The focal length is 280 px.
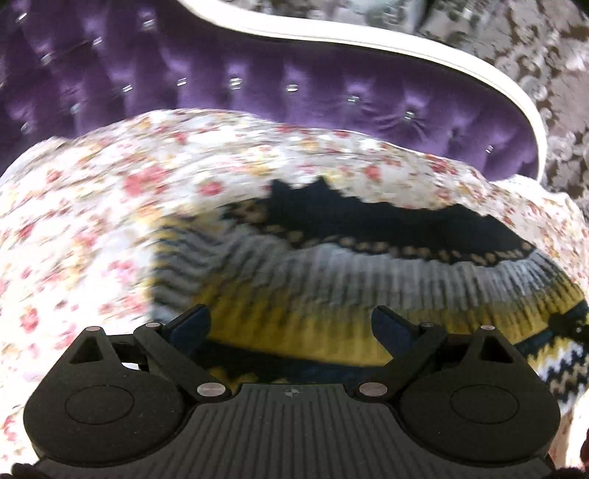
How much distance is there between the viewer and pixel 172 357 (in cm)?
7.3

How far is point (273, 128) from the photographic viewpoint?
0.350m

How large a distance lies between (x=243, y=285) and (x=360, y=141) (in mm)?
286

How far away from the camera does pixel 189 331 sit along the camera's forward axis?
10.8cm

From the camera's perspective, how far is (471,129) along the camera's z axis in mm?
358

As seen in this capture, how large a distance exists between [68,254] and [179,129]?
0.207 m

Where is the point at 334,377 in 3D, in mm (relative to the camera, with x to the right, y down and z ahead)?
(25, 74, 143)

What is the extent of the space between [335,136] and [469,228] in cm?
21.2

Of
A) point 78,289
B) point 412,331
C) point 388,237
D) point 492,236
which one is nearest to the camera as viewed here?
point 412,331

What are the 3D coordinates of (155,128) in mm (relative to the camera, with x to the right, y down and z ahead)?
(-180, -159, 311)

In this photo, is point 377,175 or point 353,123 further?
point 353,123

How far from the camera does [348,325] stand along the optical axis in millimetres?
161

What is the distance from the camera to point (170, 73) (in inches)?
13.15

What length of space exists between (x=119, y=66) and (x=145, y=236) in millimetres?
329

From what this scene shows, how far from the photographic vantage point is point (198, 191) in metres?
0.244

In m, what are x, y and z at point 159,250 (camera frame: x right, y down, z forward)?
(-0.090, 0.002, 0.174)

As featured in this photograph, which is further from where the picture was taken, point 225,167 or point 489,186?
point 489,186

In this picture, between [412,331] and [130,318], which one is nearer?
[412,331]

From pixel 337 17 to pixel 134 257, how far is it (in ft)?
1.401

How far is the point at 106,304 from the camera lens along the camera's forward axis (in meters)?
0.160

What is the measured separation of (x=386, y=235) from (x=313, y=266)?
0.076m

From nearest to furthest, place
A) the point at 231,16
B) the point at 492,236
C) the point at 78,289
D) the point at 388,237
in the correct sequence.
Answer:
the point at 78,289 < the point at 388,237 < the point at 492,236 < the point at 231,16

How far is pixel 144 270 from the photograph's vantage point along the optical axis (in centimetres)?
18.4
